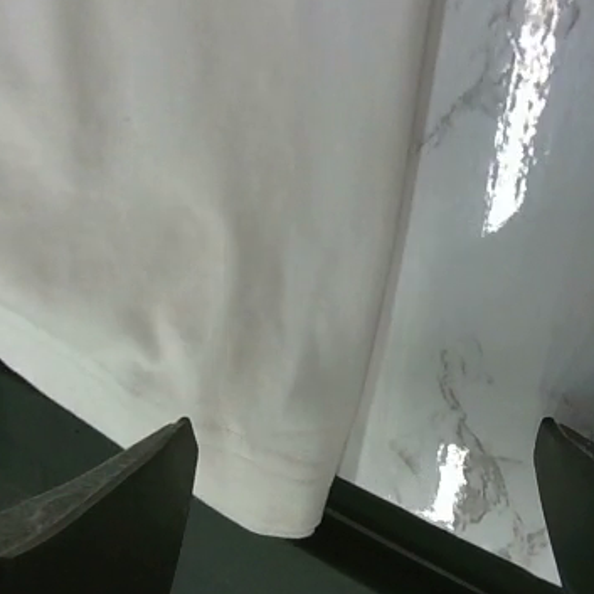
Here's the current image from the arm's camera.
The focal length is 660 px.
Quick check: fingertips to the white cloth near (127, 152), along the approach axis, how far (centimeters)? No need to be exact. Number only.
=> 7
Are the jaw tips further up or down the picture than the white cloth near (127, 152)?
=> down
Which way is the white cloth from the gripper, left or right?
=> left
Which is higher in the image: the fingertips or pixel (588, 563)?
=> the fingertips
